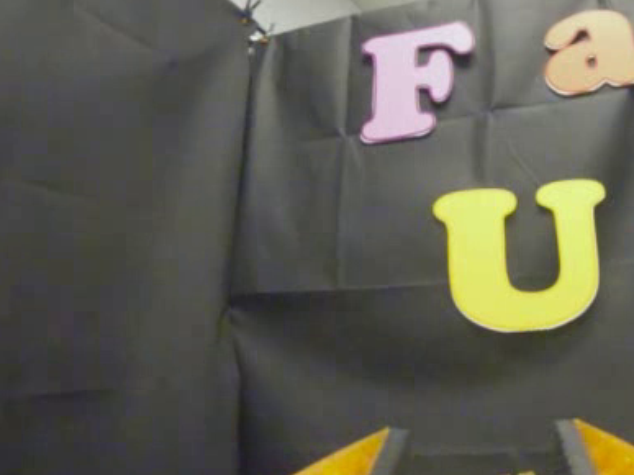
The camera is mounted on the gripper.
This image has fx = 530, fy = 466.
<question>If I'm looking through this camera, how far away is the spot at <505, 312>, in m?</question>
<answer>Approx. 0.958 m.</answer>
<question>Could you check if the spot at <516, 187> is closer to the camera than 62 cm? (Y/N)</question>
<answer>N.</answer>
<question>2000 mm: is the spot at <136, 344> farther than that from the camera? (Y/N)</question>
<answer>N.</answer>
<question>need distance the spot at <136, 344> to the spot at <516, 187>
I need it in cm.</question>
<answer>Approx. 88.3 cm.</answer>
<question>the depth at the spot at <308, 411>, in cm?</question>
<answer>Approx. 112.6 cm.</answer>
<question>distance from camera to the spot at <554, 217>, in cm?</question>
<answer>Approx. 94.7 cm.</answer>
